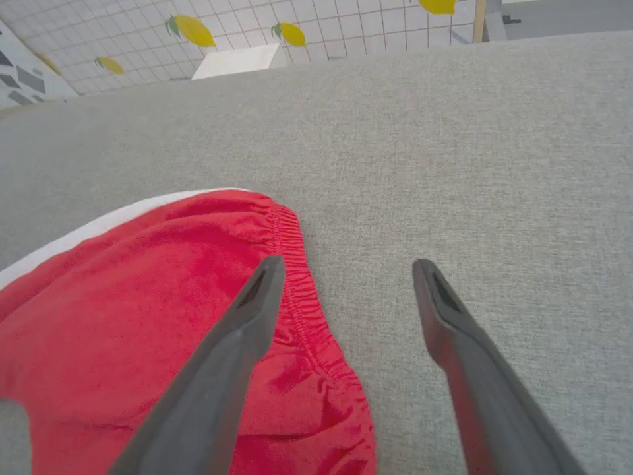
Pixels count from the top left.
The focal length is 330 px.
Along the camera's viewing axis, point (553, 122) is 20.4cm out.
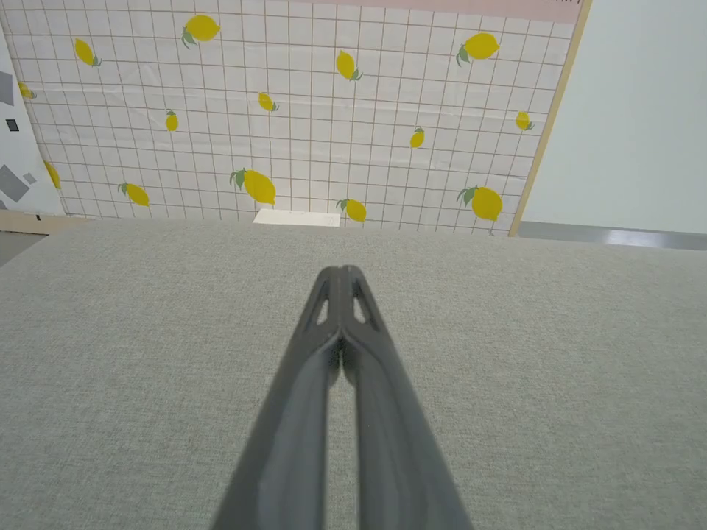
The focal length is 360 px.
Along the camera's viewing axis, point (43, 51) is 70.9cm out.
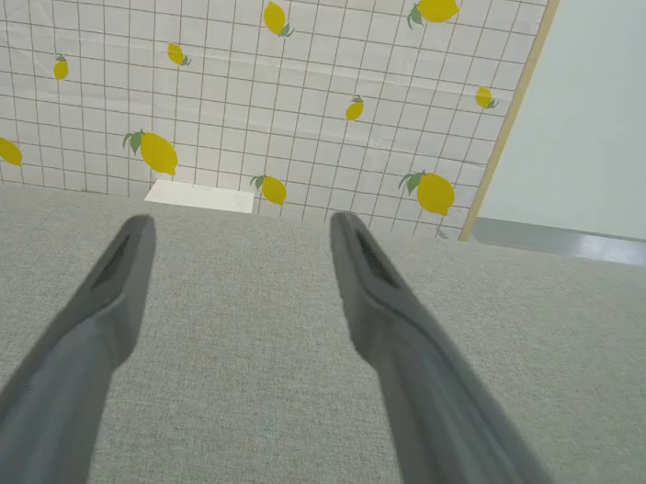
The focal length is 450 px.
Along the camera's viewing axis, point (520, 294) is 40.8cm out.
